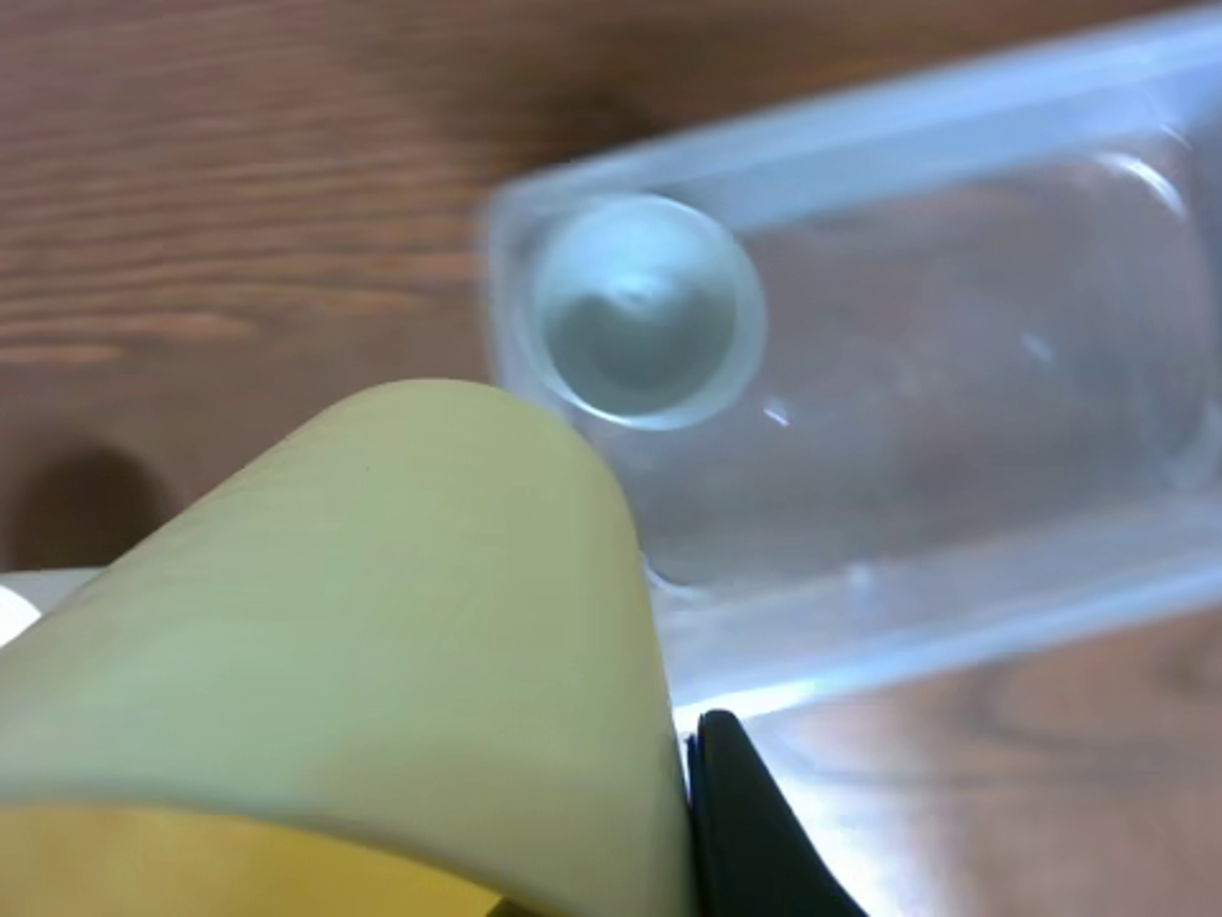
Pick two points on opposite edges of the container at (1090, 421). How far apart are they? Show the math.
Actual size ≈ 26.2 cm
Opposite edges: (929, 75), (1065, 636)
Apparent size = √((1065 − 929)² + (636 − 75)²) = 577 px
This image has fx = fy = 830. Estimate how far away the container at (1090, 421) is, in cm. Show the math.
Distance = focal length × actual size / apparent size = 830 × 26.2 / 577 = 37.7 cm
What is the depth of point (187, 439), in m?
0.364
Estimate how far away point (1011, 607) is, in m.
0.376
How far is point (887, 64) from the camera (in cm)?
36.7
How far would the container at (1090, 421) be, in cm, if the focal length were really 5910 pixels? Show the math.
Distance = focal length × actual size / apparent size = 5910 × 26.2 / 577 = 268.4 cm
